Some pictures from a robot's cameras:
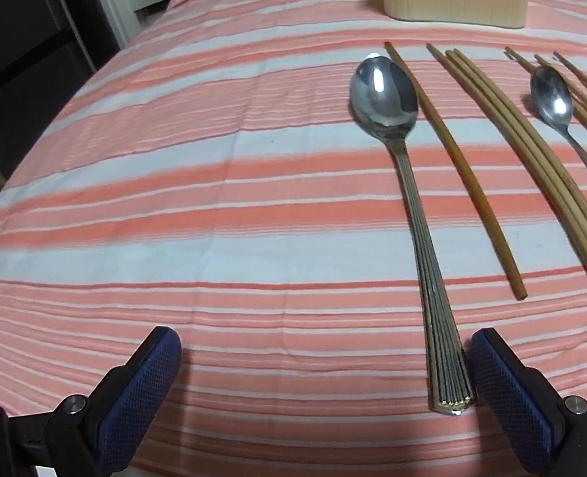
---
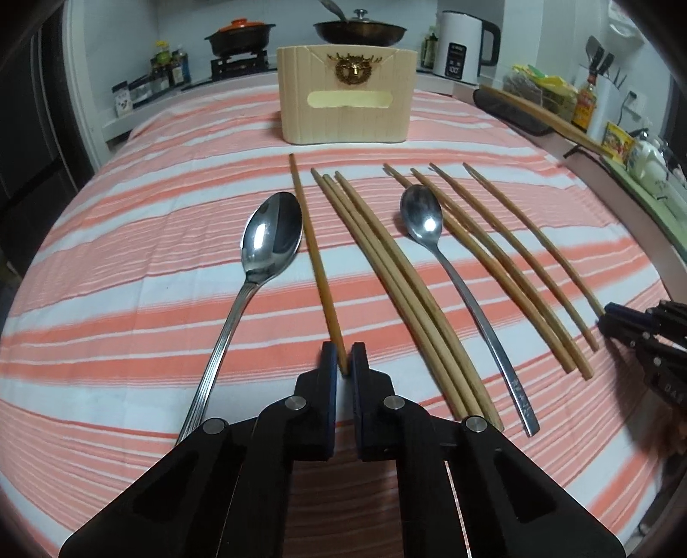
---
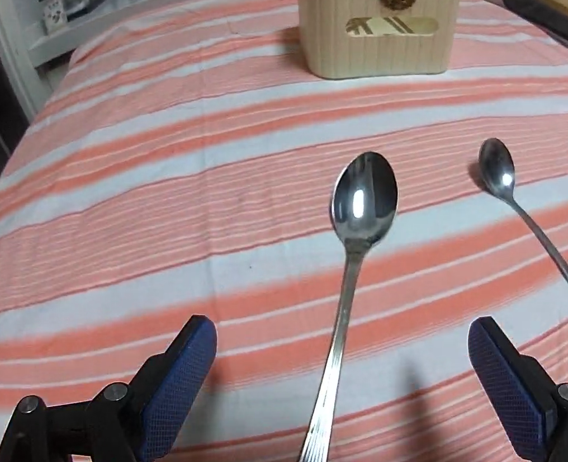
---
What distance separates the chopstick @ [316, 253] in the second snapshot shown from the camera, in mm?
163 millimetres.

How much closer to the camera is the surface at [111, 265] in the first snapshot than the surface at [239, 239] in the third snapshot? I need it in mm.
46 millimetres.

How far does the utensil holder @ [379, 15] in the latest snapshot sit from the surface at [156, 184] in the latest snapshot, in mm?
241 millimetres.

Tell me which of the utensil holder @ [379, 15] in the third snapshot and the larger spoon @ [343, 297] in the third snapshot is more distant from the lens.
The utensil holder.

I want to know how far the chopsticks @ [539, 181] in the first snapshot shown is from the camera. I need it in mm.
135 millimetres.

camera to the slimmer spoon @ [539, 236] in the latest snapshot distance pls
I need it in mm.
175 millimetres.

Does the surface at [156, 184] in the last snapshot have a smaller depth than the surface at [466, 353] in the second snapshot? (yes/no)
No.

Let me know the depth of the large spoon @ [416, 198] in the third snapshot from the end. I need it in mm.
144 millimetres.

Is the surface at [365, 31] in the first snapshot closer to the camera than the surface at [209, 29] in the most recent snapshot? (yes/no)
Yes.

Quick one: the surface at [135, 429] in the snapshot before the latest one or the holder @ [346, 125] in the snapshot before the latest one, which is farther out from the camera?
The holder @ [346, 125] in the snapshot before the latest one.

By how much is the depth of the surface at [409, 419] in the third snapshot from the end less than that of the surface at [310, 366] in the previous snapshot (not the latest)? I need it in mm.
25 millimetres.

